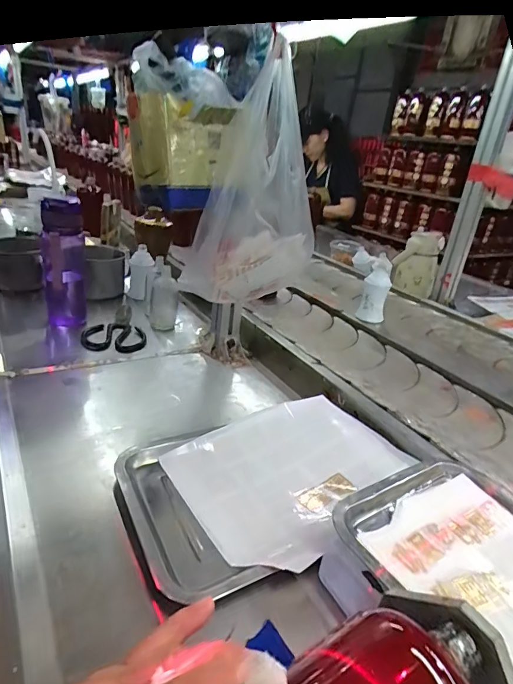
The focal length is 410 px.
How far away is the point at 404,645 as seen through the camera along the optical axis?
0.700ft

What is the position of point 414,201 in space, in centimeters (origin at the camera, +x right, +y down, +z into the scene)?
(64.5, -57.2, 167.8)

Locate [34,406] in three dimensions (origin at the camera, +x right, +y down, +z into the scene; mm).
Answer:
(-299, 87, 553)

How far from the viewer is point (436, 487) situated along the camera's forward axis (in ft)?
1.429

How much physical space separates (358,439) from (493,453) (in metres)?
0.181

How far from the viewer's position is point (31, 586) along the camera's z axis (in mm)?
340

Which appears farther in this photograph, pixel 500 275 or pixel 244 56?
pixel 500 275

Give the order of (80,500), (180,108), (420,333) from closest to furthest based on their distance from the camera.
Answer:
(80,500) < (180,108) < (420,333)

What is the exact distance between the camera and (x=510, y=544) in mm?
385

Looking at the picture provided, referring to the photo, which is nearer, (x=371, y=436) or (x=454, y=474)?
(x=454, y=474)

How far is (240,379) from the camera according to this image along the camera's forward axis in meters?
0.684

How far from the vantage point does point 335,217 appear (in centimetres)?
203.5

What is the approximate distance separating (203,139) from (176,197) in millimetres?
83

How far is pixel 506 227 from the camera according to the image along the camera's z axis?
5.478 ft

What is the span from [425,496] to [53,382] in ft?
1.672

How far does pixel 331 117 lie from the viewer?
1.936 m

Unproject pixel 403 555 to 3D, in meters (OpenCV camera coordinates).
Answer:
(0.127, 0.185, 0.357)

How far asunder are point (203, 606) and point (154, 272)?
2.222 ft

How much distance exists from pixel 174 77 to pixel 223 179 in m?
0.136

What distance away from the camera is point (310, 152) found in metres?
1.939

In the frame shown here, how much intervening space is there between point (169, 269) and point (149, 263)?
0.452ft

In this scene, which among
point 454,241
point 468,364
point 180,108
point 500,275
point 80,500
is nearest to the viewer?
point 80,500

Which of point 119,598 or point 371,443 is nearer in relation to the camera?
point 119,598
